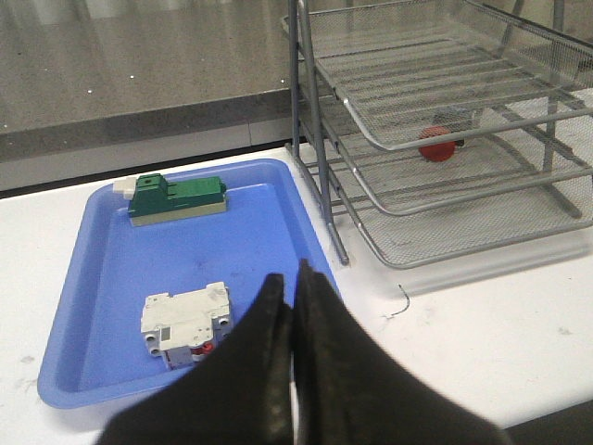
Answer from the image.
the spot at (x=253, y=103) z distance from camera (inches)	26.4
further back: the spot at (x=510, y=197) or the spot at (x=579, y=299)	spot at (x=510, y=197)
shallower of the spot at (x=457, y=413) and the spot at (x=18, y=211)	spot at (x=457, y=413)
d(the spot at (x=457, y=413), the spot at (x=116, y=418)) (inches)	1.8
the spot at (x=395, y=284) vs the spot at (x=116, y=418) closest	spot at (x=116, y=418)
3D dist the spot at (x=510, y=197) to the spot at (x=395, y=284) (inches)	8.4
